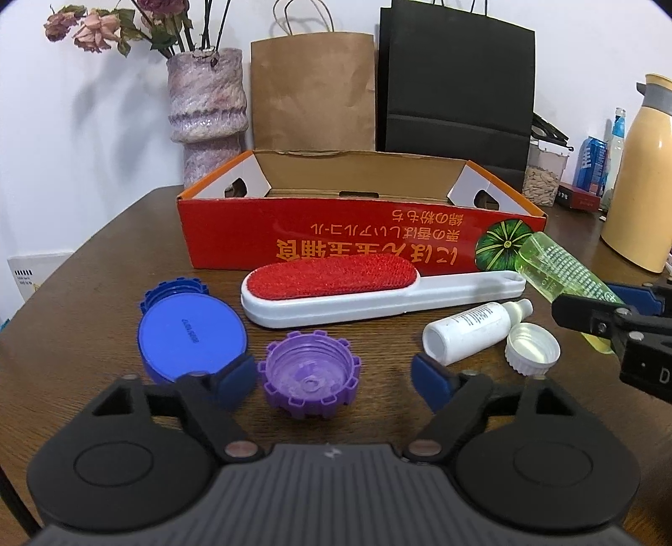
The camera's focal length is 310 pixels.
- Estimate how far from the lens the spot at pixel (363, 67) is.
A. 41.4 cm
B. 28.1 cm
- A
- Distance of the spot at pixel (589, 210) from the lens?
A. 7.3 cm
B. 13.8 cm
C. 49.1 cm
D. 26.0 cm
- C
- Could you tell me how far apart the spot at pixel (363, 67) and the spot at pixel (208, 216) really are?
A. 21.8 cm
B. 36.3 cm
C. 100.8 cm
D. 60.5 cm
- B
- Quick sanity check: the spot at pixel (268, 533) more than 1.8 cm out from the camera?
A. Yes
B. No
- A
